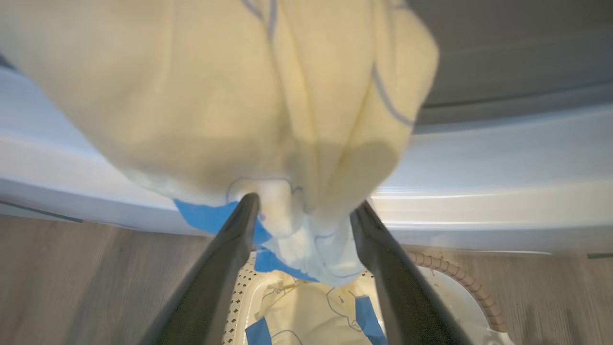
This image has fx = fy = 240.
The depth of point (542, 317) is 31.7 centimetres.
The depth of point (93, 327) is 34.5 centimetres.
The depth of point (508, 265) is 34.4 centimetres.
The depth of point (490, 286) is 33.6 centimetres.
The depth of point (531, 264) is 34.2 centimetres.
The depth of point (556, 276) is 33.4 centimetres.
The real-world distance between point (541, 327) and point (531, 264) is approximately 8.7 centimetres.
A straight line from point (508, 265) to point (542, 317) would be 8.2 centimetres long.
